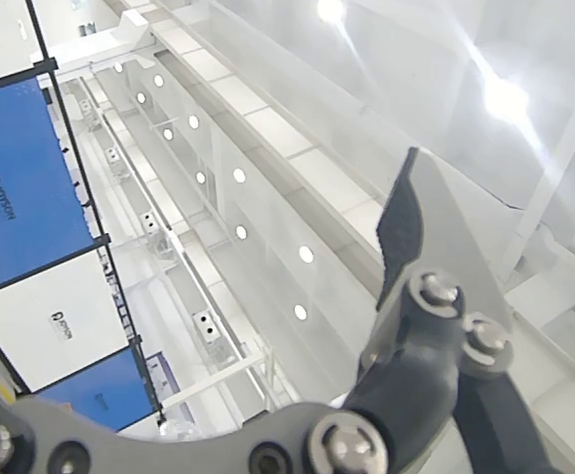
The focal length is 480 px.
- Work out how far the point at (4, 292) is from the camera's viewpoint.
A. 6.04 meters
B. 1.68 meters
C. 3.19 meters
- C.
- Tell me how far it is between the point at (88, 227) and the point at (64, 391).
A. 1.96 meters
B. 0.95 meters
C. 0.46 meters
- A.
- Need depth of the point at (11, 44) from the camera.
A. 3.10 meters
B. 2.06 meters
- B.
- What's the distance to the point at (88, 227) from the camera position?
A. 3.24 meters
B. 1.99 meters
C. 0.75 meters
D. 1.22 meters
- A.
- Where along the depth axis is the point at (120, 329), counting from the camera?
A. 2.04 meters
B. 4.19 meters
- B.
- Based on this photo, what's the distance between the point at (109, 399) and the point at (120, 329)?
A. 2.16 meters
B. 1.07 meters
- B.
